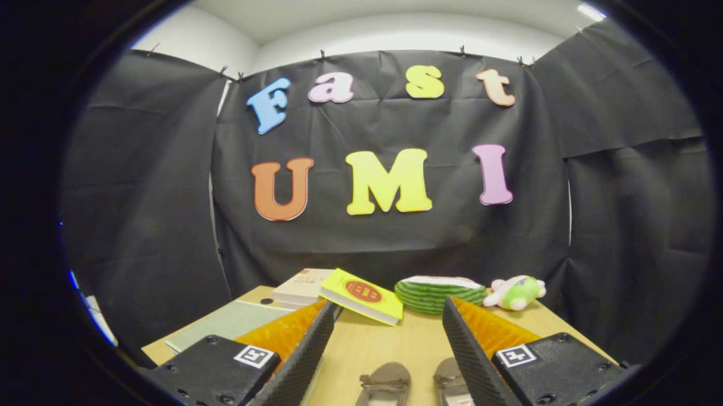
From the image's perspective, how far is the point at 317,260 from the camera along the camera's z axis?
981mm

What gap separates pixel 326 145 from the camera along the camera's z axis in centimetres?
101.2

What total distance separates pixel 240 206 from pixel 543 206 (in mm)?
1482

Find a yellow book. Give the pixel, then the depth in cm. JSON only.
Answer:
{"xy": [362, 295], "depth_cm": 63.4}

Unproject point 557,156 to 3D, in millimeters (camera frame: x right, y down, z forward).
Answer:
(930, -286, 764)

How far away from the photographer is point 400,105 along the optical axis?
0.953m

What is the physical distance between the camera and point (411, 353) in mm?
414

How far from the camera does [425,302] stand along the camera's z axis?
0.607 meters

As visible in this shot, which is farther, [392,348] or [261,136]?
[261,136]

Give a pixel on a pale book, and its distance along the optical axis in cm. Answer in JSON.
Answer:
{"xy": [302, 285], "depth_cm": 68.8}

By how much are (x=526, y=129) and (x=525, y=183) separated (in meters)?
0.312

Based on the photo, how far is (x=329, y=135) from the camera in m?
1.012

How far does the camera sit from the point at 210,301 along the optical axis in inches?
35.09

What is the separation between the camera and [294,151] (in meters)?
1.046

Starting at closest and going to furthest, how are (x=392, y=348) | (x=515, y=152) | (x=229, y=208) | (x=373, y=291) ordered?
(x=392, y=348), (x=373, y=291), (x=515, y=152), (x=229, y=208)

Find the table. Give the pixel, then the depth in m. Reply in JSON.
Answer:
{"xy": [381, 345], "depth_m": 0.464}

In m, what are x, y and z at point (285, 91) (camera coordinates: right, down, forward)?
(-0.450, -0.726, 1.083)

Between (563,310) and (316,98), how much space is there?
183.4cm

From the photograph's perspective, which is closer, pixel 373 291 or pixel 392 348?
pixel 392 348

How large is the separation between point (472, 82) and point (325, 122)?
77.8 cm
